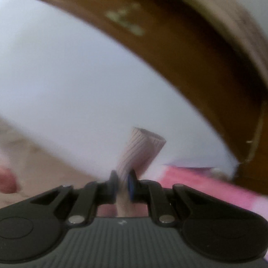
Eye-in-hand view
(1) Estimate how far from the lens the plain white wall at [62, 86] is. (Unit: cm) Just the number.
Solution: 42.5
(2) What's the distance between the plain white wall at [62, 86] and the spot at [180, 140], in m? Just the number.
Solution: 0.436
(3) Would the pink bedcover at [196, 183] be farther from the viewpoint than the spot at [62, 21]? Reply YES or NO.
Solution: NO
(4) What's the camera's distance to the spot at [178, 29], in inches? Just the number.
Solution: 21.1
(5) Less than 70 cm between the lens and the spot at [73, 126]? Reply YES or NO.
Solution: YES
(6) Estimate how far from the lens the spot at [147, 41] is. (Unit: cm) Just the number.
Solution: 50.0
